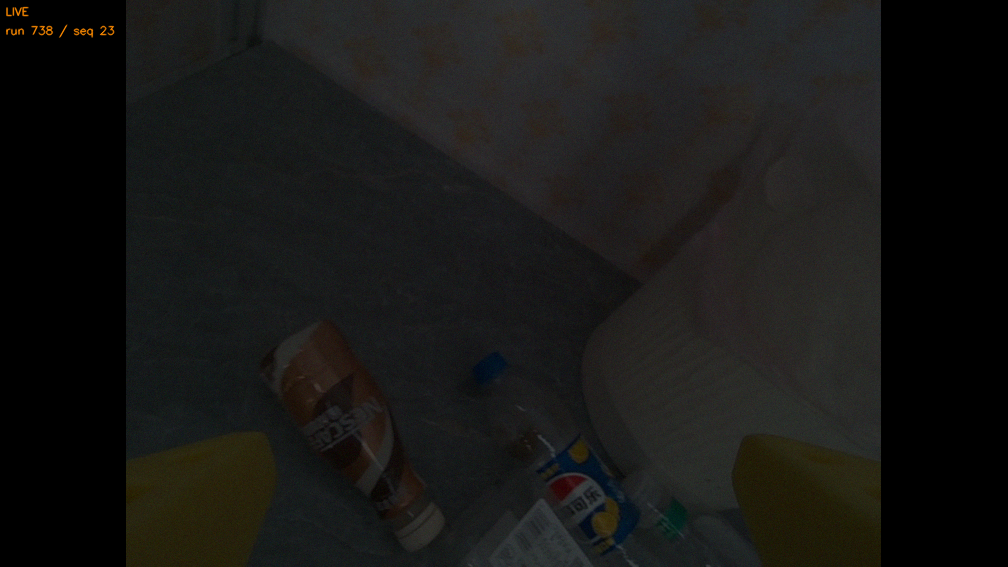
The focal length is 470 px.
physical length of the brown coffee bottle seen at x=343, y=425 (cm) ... 16
